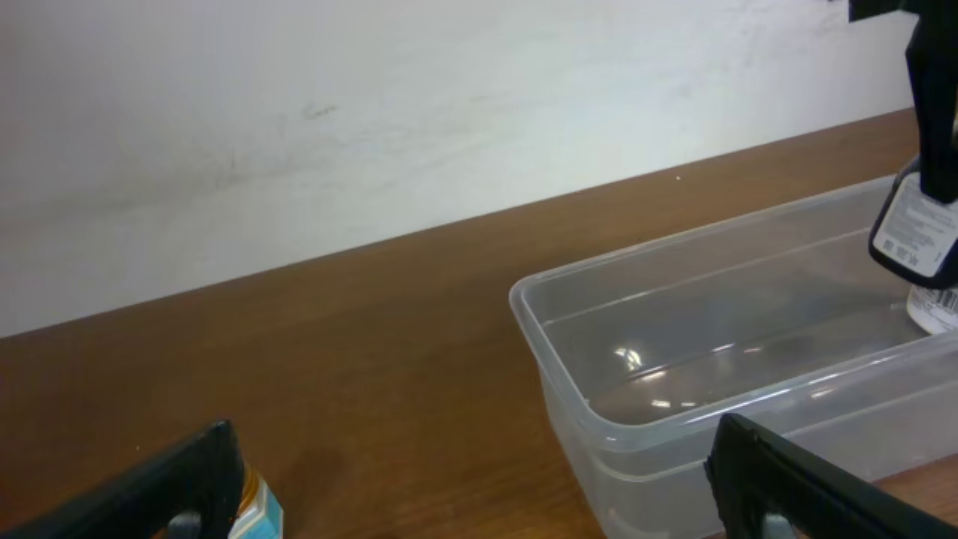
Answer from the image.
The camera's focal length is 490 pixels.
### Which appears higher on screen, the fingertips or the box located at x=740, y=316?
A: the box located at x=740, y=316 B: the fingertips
A

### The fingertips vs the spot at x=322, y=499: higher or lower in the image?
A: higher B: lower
A

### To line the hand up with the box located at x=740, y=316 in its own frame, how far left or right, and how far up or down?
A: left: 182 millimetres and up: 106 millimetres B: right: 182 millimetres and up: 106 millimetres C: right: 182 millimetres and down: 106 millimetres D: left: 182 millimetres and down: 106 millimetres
C

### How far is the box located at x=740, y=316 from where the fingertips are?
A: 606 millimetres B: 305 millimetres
B

